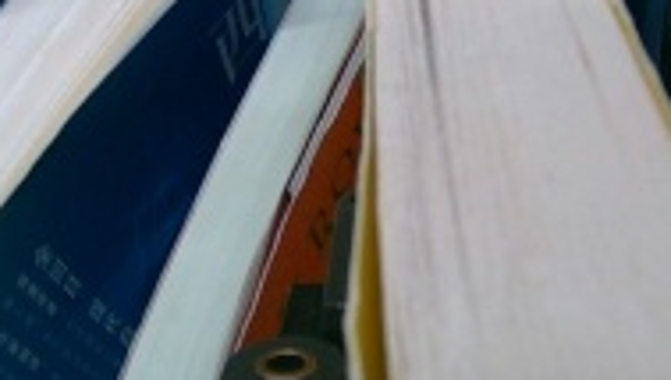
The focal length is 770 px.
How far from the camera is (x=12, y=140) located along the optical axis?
174 mm

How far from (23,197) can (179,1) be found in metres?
0.061

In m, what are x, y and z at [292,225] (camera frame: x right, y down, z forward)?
(-0.008, 0.007, 0.145)

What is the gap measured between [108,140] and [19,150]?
0.072ft

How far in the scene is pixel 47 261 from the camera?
177 millimetres

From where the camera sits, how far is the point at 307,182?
15.0cm

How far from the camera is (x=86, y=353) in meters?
0.193

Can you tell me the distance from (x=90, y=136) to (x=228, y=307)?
68mm

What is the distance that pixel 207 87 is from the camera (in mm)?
218

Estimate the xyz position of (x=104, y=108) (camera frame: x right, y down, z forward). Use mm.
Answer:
(-53, -19, 183)

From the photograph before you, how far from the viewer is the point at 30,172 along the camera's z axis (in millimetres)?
168

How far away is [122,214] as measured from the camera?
19.8cm

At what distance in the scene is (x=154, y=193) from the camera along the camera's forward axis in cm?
20.8

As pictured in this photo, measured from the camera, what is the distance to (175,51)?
200 mm

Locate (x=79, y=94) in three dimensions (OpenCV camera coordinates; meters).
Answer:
(-0.057, -0.022, 0.178)
